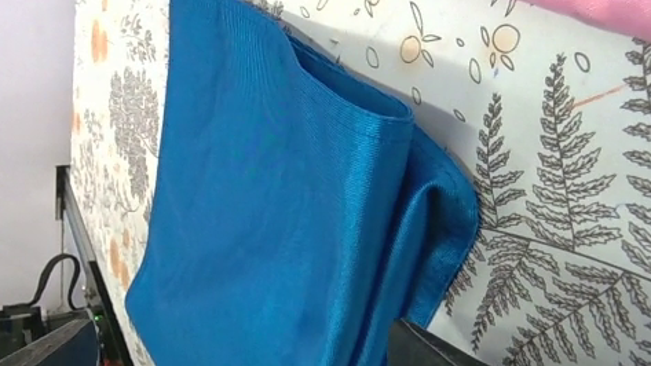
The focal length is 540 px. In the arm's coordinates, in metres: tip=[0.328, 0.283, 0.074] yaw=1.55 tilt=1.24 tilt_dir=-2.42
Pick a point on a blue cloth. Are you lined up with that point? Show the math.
Blue cloth: at (314, 222)
Going straight down, the gripper lands at: (346, 319)
Offset right in the picture ≈ -0.034 m
Offset up in the picture ≈ 0.028 m
Picture right, in the arm's axes = (cos(yaw), sin(yaw)) = (cos(1.55), sin(1.55)) = (0.021, 1.000)
Picture up, in the arm's axes = (-sin(yaw), cos(yaw)) = (-1.000, 0.021)
Move = offset right · picture right + offset up · picture up = -0.034 · (0.021, 1.000) + 0.028 · (-1.000, 0.021) = (-0.029, -0.033) m
Goal = tip + move = (0.328, 0.283) + (-0.029, -0.033) = (0.299, 0.250) m
Length of the move = √((-0.029)² + (-0.033)²) = 0.044 m
Lined up (within 0.02 m)? 0.044 ≥ 0.02, so no
